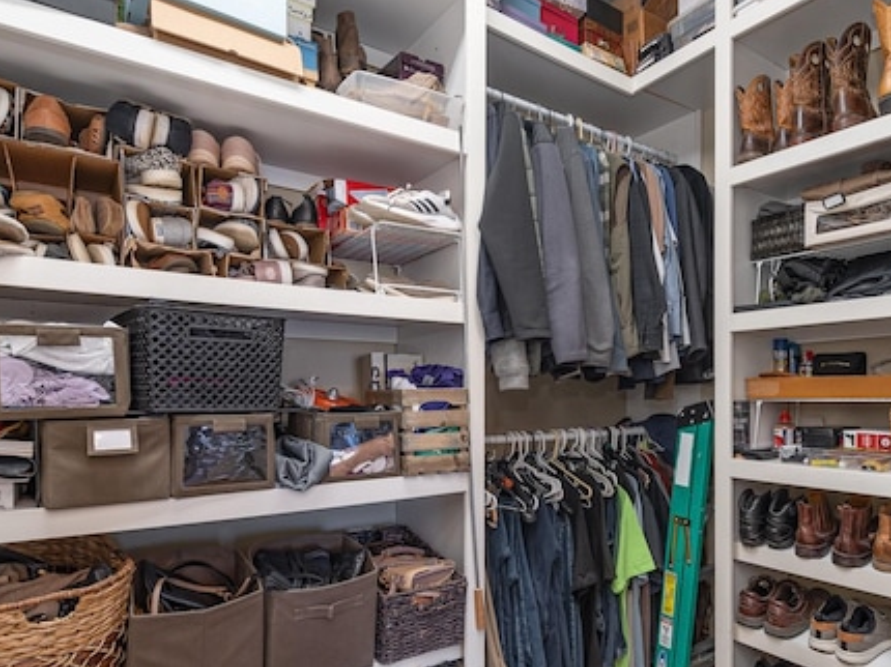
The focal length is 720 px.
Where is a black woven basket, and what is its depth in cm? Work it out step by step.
Pixel: (204, 359)
Endpoints: (131, 351), (280, 369)
Apparent size = sqrt((280 - 131)^2 + (369 - 351)^2) = 150 px
True size ≈ 30.6 cm
Distance from the camera = focal length * true size / apparent size = 720 * 30.6 / 150 = 146.9 cm
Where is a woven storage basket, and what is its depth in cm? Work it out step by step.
Pixel: (413, 607)
Endpoints: (384, 527), (429, 649)
Apparent size = sqrt((429 - 384)^2 + (649 - 527)^2) = 130 px
True size ≈ 31.5 cm
Distance from the camera = focal length * true size / apparent size = 720 * 31.5 / 130 = 174.5 cm
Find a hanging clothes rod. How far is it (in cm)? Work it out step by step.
Pixel: (583, 127)
Endpoints: (485, 88), (676, 162)
Apparent size = sqrt((676 - 485)^2 + (162 - 88)^2) = 205 px
True size ≈ 64.6 cm
Distance from the camera = focal length * true size / apparent size = 720 * 64.6 / 205 = 226.9 cm
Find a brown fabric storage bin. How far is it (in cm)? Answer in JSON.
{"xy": [191, 649], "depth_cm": 141.6}
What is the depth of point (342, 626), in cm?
160.2
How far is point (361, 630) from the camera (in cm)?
163.1
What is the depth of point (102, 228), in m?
1.464
